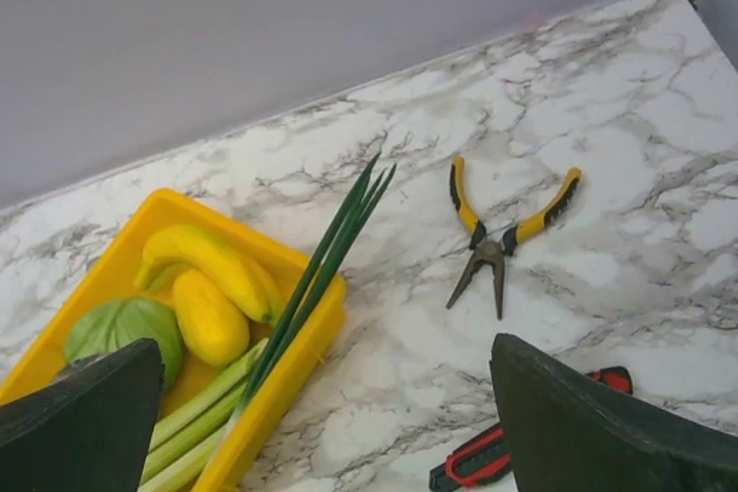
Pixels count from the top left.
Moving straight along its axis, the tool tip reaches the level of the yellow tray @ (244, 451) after 0.10 metres.
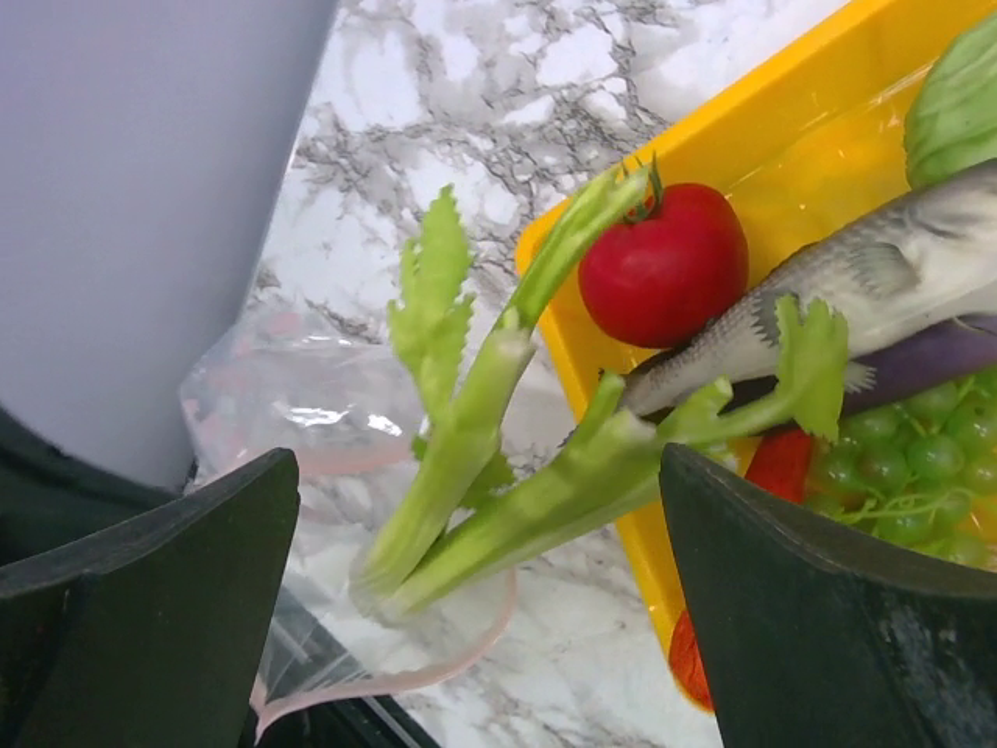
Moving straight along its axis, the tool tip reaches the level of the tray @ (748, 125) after 0.19 metres.
